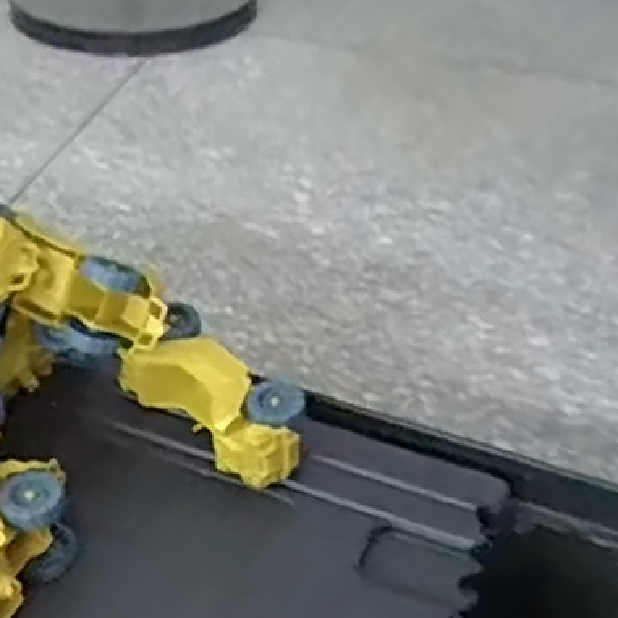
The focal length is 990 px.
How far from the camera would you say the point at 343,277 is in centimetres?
105.4

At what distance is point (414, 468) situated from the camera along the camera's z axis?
679 millimetres

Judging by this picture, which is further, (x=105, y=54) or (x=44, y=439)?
(x=105, y=54)

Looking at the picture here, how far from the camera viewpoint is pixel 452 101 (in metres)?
1.20

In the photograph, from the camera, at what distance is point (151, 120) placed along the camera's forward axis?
127.9 centimetres

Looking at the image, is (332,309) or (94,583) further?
(332,309)

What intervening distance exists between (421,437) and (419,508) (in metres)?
0.06

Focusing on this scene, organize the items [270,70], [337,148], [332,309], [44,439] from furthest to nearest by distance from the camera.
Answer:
[270,70] → [337,148] → [332,309] → [44,439]

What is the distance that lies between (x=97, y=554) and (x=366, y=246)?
22.09 inches

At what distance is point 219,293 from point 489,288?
0.27 meters

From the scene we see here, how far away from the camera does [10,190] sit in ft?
3.79

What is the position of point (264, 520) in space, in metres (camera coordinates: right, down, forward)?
(-0.029, 0.138, 0.641)

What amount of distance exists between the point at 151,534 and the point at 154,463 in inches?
2.58

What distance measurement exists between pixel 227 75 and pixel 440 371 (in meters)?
0.60

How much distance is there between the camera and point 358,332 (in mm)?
975

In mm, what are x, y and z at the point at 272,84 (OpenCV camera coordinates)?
(-49, -290, 1318)

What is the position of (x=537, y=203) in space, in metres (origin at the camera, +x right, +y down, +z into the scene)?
(0.238, -0.109, 1.079)

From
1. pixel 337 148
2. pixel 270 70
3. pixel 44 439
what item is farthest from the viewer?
pixel 270 70

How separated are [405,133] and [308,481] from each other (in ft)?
2.01

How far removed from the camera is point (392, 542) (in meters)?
0.64

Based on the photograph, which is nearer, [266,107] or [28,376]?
[28,376]

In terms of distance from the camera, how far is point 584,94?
112.3cm

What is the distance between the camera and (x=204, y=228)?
110.7 centimetres
